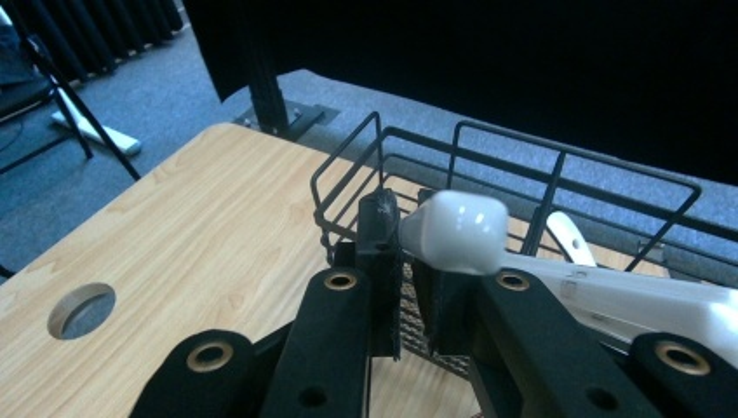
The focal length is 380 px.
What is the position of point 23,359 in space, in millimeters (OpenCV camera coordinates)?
(-254, 110, 277)

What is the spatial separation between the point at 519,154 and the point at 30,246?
1.621m

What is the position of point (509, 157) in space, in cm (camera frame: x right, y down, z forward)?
(50.0, -18.7, 135.0)

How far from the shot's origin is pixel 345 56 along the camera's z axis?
4.118 feet

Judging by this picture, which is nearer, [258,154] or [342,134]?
[258,154]

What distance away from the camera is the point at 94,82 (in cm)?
180.3

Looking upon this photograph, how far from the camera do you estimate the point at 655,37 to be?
0.812 meters

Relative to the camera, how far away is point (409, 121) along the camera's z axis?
4.880 feet

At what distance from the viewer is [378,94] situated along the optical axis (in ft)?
5.315

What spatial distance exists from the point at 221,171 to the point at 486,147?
1166 millimetres

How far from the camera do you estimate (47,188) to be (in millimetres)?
1306

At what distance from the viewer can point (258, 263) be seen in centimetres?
32.5

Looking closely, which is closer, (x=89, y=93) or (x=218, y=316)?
(x=218, y=316)

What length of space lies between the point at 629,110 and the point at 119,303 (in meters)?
1.106

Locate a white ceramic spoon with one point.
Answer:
(456, 230)

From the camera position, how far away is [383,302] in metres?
0.082

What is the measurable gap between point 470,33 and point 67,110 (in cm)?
125.0

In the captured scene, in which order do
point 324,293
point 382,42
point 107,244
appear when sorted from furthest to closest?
point 382,42, point 107,244, point 324,293

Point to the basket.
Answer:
(552, 192)
